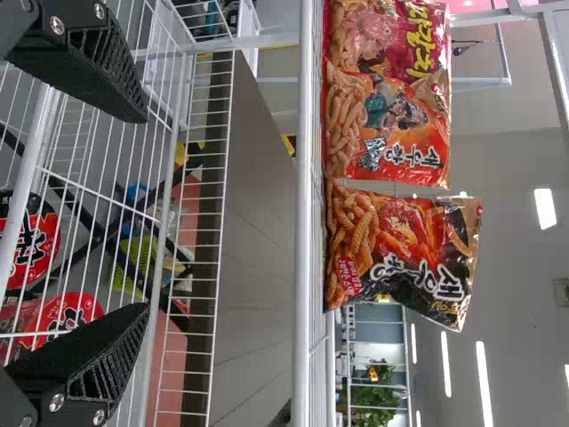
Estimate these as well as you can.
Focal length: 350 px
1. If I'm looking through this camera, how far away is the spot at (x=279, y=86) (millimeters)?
The spot at (x=279, y=86) has a depth from the camera of 1845 mm.
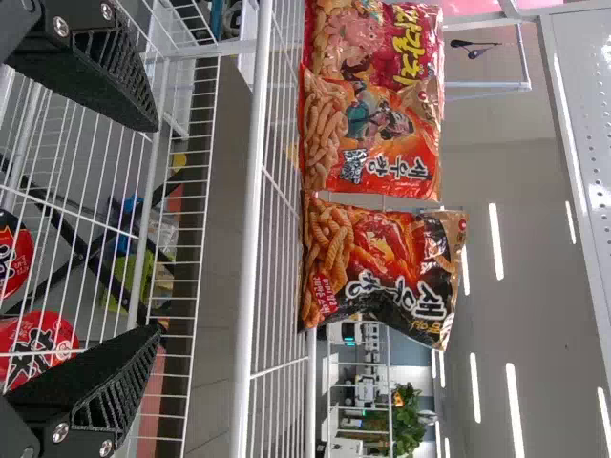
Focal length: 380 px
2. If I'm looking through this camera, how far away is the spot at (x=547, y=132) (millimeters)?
The spot at (x=547, y=132) has a depth from the camera of 1517 mm.
